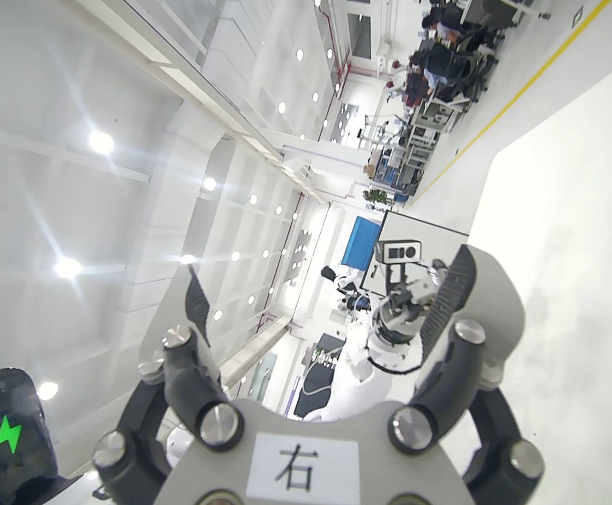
[request] distance camera the spot at pixel (380, 103)
Use feet. Roughly is fine. Answer in a sentence.
[reply] The distance from the camera to the spot at pixel (380, 103) comes out to 19 feet.
[request] Please tell me the depth of the spot at pixel (69, 184) as seen from the camera. Use feet. Roughly is fine. Tell me briefly.
[reply] The depth of the spot at pixel (69, 184) is 8 feet.
[request] how far is it the spot at pixel (458, 202) to the spot at pixel (69, 184)
Use feet. Roughly is fine. Use a full sentence.
[reply] In the real scene, the spot at pixel (458, 202) and the spot at pixel (69, 184) are separated by 14 feet, point to point.
